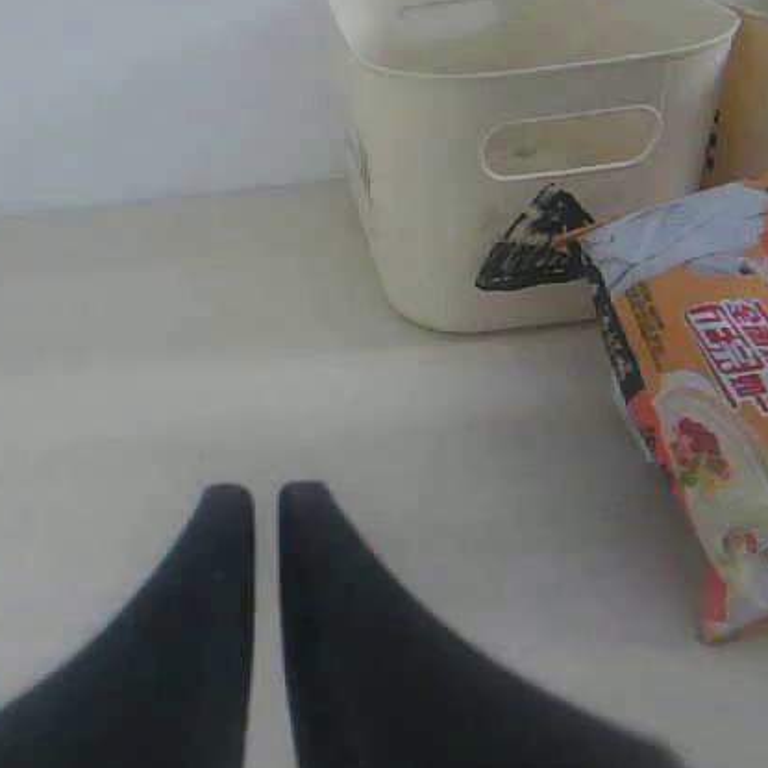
The gripper's remaining advance to be level with the orange bag located at (752, 413) is 6 inches.
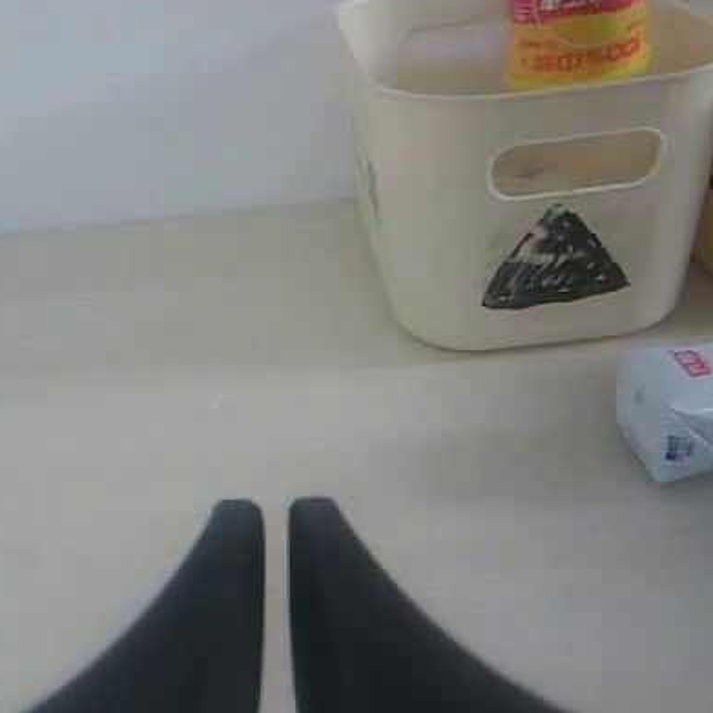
The gripper's remaining advance to be level with the triangle bin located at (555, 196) is 13 inches.
